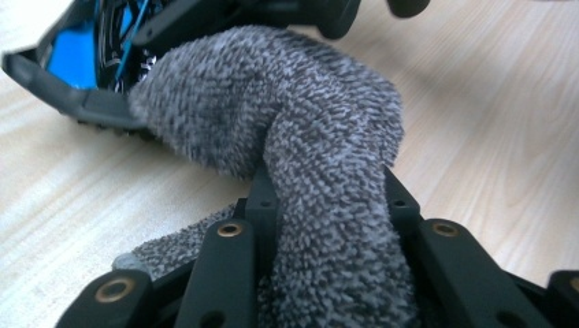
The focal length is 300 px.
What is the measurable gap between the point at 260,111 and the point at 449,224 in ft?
0.183

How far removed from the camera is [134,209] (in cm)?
12.0

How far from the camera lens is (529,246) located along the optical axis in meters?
0.157

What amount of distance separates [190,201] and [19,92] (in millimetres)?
89

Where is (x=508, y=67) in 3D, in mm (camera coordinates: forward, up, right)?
(219, 72, 163)

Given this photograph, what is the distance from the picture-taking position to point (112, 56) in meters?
0.113

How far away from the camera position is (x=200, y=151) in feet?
0.295

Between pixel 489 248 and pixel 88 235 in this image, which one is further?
pixel 489 248

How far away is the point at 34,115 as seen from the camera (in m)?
0.127

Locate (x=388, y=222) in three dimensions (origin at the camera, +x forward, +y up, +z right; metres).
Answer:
(0.068, -0.013, 0.023)

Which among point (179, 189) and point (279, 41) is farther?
point (179, 189)

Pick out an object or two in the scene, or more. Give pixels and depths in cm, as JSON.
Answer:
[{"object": "grey terry cloth", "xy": [301, 123], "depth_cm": 7.7}]

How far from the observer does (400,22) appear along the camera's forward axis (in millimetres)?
211

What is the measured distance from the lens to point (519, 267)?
151 millimetres

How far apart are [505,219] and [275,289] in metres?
0.154

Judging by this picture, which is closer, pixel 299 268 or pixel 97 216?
pixel 299 268

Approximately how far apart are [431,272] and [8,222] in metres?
0.141

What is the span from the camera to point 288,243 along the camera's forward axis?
6.9cm
